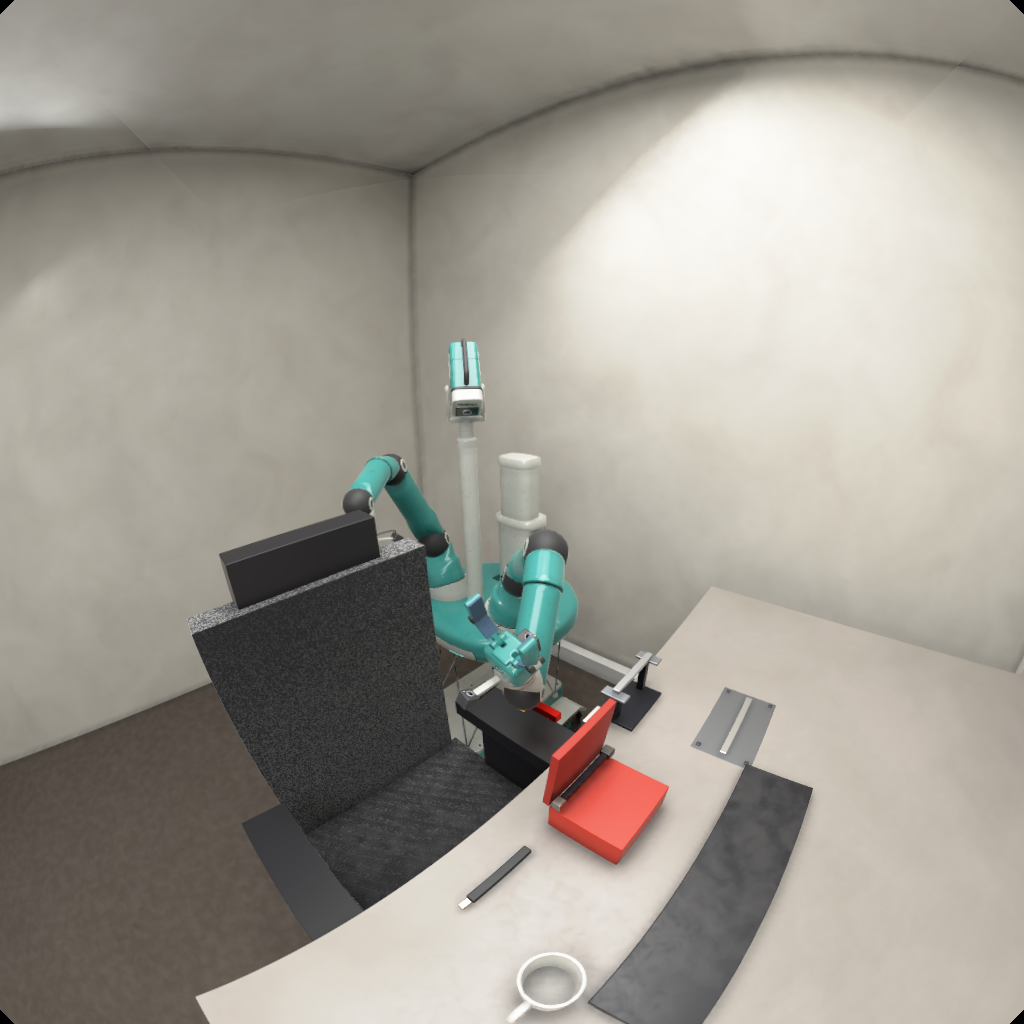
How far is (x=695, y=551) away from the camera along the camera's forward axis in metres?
1.55

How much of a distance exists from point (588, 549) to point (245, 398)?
1766mm

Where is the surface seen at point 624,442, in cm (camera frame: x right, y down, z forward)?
(44.3, -27.4, 164.3)

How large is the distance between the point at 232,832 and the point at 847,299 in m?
2.76

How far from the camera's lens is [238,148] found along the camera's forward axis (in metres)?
1.24

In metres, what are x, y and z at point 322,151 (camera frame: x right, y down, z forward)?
(-0.977, -1.859, 1.515)

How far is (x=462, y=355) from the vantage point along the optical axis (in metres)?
1.05

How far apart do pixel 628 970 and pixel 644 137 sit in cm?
222.2

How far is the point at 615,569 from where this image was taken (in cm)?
183.0

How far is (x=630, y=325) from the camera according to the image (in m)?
1.48

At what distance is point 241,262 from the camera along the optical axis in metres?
1.51

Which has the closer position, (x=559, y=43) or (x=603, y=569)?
(x=559, y=43)

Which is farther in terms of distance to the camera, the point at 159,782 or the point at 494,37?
the point at 159,782

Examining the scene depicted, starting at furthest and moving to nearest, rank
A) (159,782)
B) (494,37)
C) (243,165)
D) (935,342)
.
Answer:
(243,165)
(159,782)
(494,37)
(935,342)

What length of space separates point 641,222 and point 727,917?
1.91m

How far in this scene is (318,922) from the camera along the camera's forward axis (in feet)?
1.26

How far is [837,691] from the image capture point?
2.549 feet

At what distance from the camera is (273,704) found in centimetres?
61.9

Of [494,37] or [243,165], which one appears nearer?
[494,37]

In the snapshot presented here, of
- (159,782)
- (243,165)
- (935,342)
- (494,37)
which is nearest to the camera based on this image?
(935,342)

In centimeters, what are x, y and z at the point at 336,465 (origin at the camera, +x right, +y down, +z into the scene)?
(-94.8, -25.1, 218.7)

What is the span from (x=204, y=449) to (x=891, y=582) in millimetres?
2805

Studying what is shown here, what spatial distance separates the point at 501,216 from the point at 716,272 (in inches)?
42.26
